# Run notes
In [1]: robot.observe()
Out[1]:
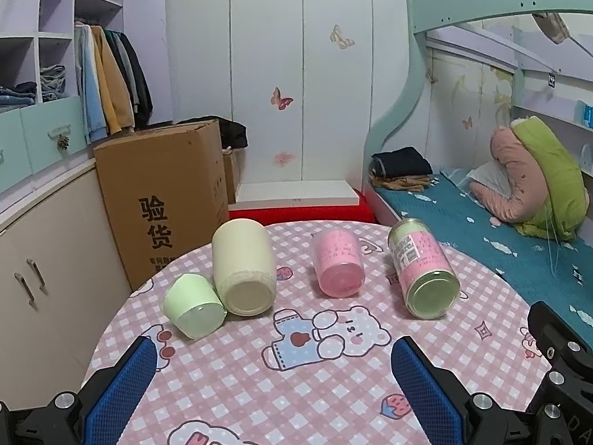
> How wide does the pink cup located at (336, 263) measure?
5.8 cm or so.
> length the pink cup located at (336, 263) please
It measures roughly 8.8 cm.
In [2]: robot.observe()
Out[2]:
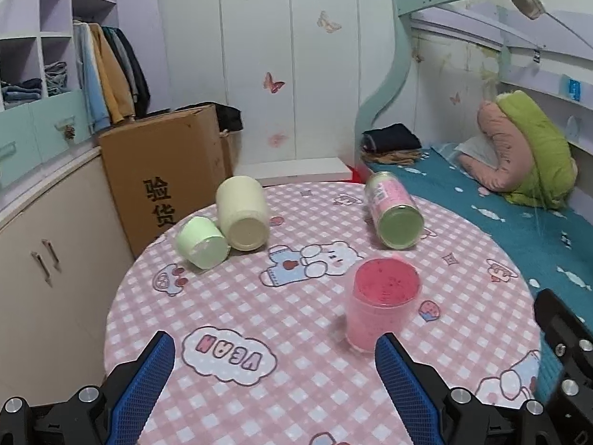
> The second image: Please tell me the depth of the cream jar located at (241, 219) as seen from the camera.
The depth is 37.1 cm.
